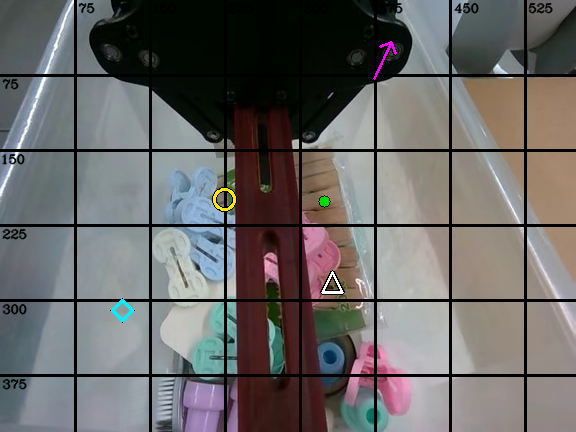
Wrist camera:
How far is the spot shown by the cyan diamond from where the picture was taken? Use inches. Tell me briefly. Looks like 9.3 in.
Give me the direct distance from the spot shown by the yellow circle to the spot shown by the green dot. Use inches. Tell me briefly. Straight line: 3.1 in.
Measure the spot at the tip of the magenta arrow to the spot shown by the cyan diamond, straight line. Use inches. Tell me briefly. Around 8.9 in.
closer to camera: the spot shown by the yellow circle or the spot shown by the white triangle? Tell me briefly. Should be the spot shown by the white triangle.
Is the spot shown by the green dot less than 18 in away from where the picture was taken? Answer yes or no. Yes.
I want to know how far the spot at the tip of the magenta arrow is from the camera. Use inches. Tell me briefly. About 4.2 in.
